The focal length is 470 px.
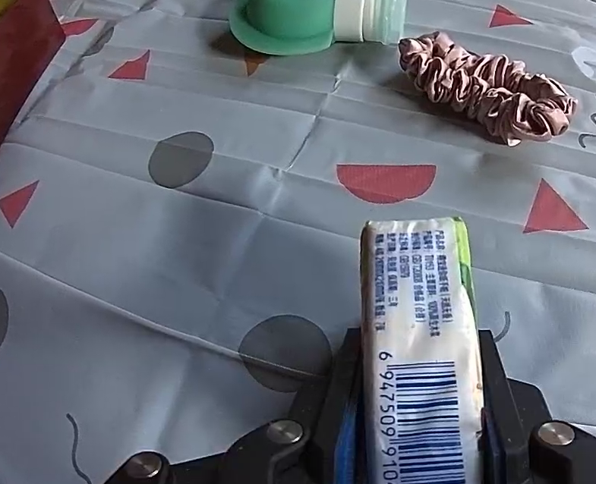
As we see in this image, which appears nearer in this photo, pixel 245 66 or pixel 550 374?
pixel 550 374

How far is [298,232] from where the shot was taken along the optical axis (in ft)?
0.557

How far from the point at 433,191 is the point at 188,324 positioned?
102mm

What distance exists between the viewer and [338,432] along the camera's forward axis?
0.083 meters

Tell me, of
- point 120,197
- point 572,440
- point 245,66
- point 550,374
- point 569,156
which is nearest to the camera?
point 572,440

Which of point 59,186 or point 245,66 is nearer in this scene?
point 59,186

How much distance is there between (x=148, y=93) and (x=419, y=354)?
0.645 ft

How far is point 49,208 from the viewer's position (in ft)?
0.645

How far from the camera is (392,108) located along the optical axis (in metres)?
0.196

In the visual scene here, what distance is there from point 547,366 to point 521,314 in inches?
0.77

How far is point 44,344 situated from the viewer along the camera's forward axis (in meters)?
0.161

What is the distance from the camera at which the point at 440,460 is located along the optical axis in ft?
0.264

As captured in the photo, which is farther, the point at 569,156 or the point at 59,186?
the point at 59,186

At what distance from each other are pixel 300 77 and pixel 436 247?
14.1cm

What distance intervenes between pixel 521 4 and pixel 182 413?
273 millimetres

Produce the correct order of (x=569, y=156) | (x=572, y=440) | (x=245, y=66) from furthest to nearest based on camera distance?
(x=245, y=66)
(x=569, y=156)
(x=572, y=440)

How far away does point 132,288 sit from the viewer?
0.168 metres

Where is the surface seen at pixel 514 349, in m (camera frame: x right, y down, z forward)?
(0.067, 0.035, 0.134)

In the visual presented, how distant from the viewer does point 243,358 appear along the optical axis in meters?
0.148

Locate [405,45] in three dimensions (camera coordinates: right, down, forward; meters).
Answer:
(0.045, -0.089, 0.193)

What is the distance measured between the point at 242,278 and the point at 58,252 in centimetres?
8.7

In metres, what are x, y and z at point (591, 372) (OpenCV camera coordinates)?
(0.091, 0.044, 0.123)

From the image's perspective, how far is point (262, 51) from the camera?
211 millimetres
